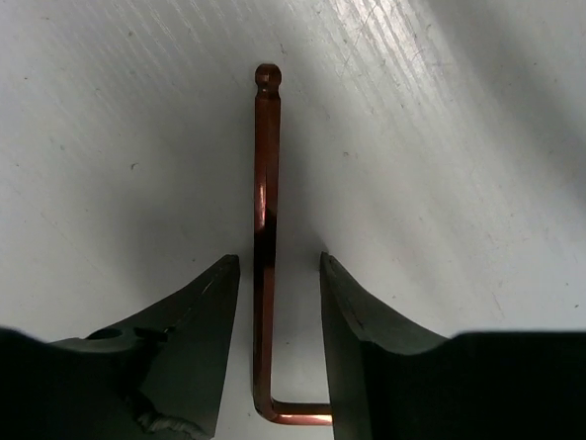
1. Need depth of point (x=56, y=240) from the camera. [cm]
~14.3 centimeters.
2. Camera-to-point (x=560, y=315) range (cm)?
~16.4 centimeters.
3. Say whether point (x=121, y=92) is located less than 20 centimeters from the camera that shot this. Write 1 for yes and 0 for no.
1
